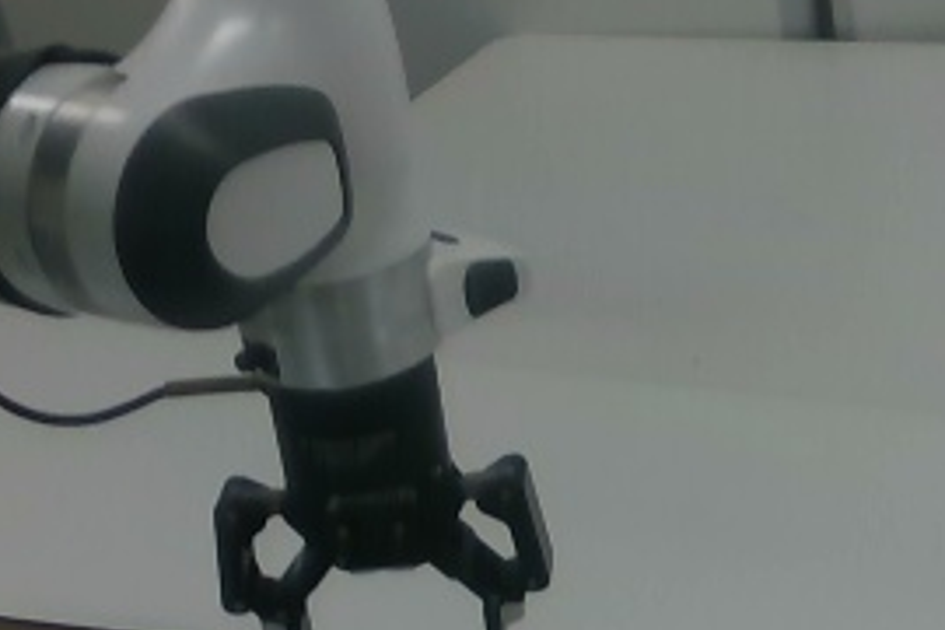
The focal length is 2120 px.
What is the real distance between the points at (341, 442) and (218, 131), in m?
0.175
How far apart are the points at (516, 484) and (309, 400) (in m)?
0.101
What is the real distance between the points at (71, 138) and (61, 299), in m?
0.068
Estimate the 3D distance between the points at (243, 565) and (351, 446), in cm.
9.7
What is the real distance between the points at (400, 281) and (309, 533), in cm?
14.0
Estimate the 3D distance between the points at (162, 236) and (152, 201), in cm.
1.3
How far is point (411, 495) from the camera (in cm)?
94.7
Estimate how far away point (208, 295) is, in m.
0.788
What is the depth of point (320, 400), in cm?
90.3
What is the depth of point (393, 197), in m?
0.873
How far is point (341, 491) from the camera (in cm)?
91.8
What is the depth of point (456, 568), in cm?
95.8
